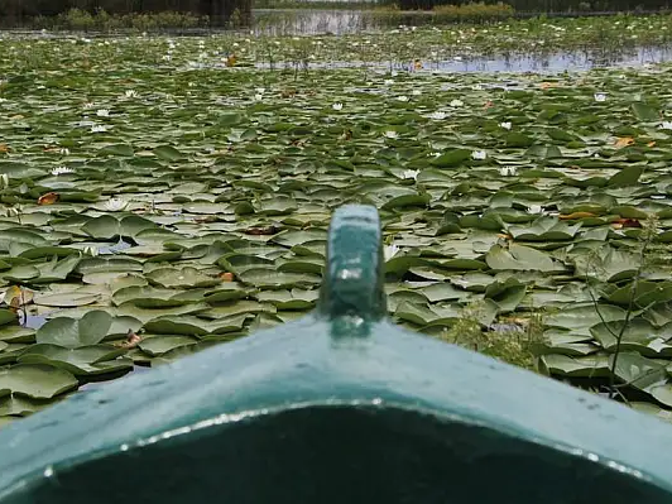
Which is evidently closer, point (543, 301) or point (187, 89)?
point (543, 301)

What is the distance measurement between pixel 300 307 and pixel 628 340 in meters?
0.70

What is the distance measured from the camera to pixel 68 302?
2134 mm

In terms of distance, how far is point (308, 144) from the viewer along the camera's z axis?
4.12 m

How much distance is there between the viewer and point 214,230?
270cm

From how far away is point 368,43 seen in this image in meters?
11.1

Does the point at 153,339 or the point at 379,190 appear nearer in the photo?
the point at 153,339

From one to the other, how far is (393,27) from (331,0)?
70.2 feet

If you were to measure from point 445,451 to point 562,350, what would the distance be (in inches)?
56.1

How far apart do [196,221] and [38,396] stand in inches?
49.1

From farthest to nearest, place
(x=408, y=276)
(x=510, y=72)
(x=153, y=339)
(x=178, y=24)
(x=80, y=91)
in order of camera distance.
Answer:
(x=178, y=24)
(x=510, y=72)
(x=80, y=91)
(x=408, y=276)
(x=153, y=339)

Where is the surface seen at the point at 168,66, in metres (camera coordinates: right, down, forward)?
(-1.46, -1.62, 8.18)

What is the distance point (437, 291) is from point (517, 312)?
0.63ft

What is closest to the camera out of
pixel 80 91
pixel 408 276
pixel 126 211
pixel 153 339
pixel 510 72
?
pixel 153 339

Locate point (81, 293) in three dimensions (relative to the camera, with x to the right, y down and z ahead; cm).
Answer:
(-59, 10, 218)

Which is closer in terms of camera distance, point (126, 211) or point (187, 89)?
point (126, 211)

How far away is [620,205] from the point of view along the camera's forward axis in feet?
9.60

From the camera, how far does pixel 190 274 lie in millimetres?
2282

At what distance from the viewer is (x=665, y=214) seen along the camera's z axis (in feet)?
9.03

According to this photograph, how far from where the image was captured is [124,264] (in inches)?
93.2

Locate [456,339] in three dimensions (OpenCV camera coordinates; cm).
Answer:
(19, 14, 151)

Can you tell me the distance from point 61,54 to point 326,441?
9083mm

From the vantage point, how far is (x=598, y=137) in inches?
168
